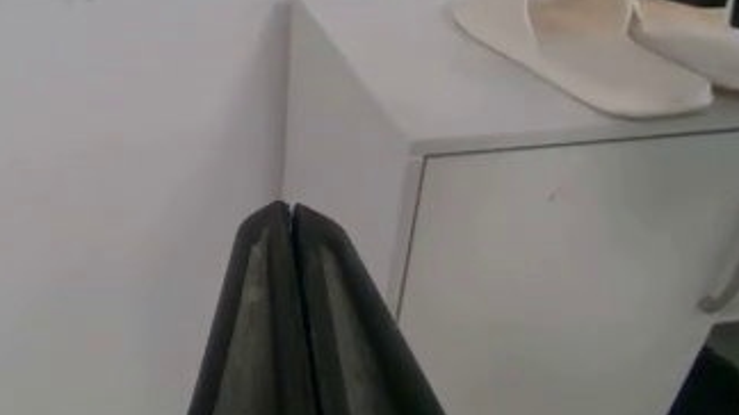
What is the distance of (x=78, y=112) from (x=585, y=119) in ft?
1.311

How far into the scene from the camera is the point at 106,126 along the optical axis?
63.1 centimetres

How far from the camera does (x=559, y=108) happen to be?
47.4 centimetres

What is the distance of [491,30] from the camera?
0.554 m

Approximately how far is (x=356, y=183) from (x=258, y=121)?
0.210 metres

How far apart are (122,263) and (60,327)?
0.102 metres

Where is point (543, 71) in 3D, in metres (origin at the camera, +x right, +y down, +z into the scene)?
(0.107, -0.085, 0.511)

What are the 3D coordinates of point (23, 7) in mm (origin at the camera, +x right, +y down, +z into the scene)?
(-268, -157, 555)

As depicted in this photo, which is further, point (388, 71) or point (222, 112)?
point (222, 112)

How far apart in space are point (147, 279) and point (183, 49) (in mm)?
244

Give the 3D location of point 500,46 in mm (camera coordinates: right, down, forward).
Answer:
(84, -107, 535)

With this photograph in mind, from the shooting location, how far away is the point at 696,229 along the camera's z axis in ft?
1.775

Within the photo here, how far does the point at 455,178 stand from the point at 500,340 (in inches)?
6.10

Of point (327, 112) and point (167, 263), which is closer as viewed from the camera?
point (327, 112)

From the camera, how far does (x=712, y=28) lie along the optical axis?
1.987ft

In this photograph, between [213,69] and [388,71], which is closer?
[388,71]

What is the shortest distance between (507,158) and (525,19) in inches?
6.10

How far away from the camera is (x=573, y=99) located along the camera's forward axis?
0.485 m

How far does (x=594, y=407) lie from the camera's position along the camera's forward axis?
623mm

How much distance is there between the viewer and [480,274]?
0.501 m

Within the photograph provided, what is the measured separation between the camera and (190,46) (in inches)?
24.43
